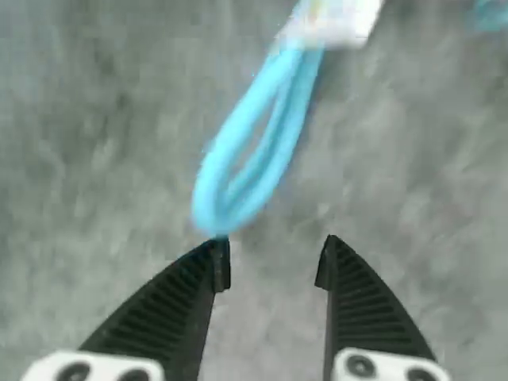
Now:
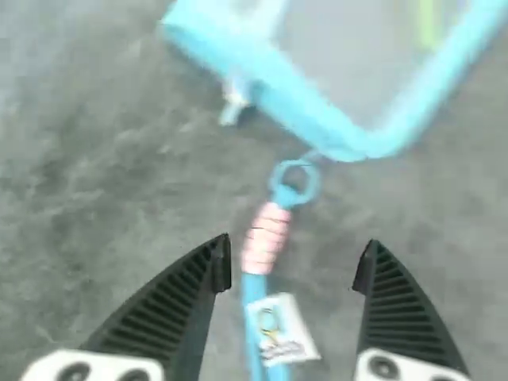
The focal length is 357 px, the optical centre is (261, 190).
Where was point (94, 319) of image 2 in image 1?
[126, 154]
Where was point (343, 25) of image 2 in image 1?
out of view
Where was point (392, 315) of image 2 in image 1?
on the gripper
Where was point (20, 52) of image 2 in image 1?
out of view
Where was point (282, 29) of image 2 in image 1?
out of view
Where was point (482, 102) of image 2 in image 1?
out of view
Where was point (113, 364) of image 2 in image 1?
on the gripper
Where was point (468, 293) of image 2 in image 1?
out of view
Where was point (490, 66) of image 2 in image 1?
out of view
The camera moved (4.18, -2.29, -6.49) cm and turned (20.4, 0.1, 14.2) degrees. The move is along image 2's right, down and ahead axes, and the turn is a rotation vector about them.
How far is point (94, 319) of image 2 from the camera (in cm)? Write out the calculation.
In image 1: (126, 154)
Lens distortion: small
Corrected for the turn = (126, 154) rotated by (-20.4, -0.1, -14.2) degrees = (130, 319)
Parallax in x = 130 - 94 = 36 px
Pixels from centre = 130 - 261 = -131 px
Depth = (focal length × move right - pixels from centre × move ahead) / parallax = (357 × 4.18 - (-131) × (-6.49)) / 36 = (1492.26 - 850.19) / 36 = 642.07 / 36 = 17.8 cm
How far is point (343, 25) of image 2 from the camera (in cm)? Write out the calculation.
In image 1: out of view, so can't triangulate
Depth by eye ≈ 17.4 cm
